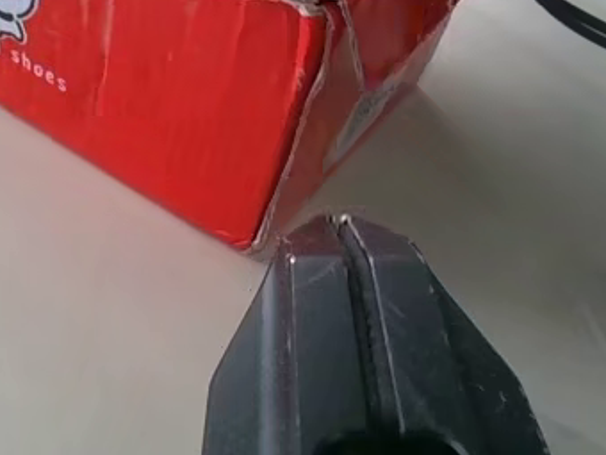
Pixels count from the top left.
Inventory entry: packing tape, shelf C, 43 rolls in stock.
(1) If I'm looking through this camera, how far away is point (376, 102)? A rough figure will do.
Solution: about 8 in
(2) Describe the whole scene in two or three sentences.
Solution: A worn red cardboard box with the word "shoes" printed on it rests on a pale, plain surface. The dark jaws of a gripper reach in from the bottom of the picture, with their tips close to the box's corner. Part of a black, cable-like object shows in the top right corner.
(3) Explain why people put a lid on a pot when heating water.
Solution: A lid traps heat and steam, so the water boils sooner.
(4) For this image, determine the depth of the box near (122, 11). A rough figure will do.
Solution: about 6 in
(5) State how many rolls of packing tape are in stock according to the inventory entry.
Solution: There are 43 rolls of packing tape in stock.
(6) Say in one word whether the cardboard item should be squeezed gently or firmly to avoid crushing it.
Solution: Gently
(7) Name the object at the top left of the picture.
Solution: A red shoe box
(8) What's the spatial distance between point (442, 131) and point (41, 389)? A rough figure will do.
Solution: about 7 in
